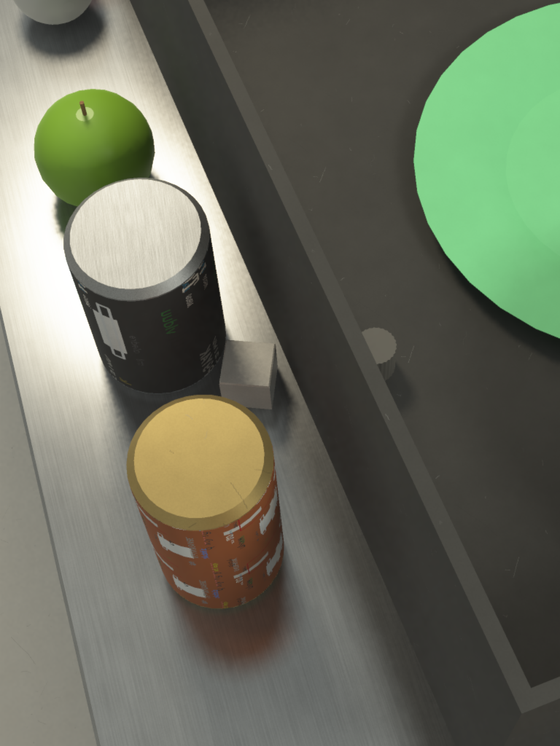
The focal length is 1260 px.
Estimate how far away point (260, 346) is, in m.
0.69
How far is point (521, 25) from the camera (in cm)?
80.4
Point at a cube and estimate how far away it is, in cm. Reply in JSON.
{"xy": [249, 373], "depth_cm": 68.4}
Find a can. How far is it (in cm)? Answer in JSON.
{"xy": [208, 499], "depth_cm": 54.9}
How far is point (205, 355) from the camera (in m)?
0.69
